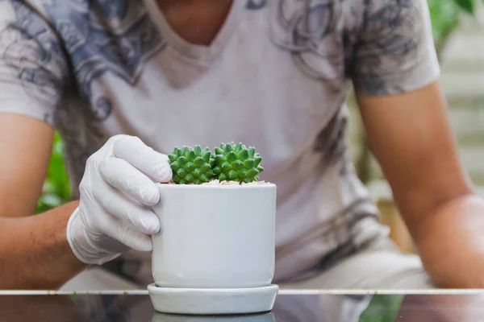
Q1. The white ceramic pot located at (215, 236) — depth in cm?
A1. ~94.9 cm

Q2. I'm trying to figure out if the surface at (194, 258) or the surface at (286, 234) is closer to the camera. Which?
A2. The surface at (194, 258)

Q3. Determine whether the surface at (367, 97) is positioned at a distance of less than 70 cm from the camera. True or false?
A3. False

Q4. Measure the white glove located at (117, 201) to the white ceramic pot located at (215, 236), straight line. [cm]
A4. ~13.4 cm

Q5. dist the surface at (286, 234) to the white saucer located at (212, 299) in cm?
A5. ~57.6 cm

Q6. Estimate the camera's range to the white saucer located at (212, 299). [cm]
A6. ~95.2 cm

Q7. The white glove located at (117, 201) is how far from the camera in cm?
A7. ~104.7 cm

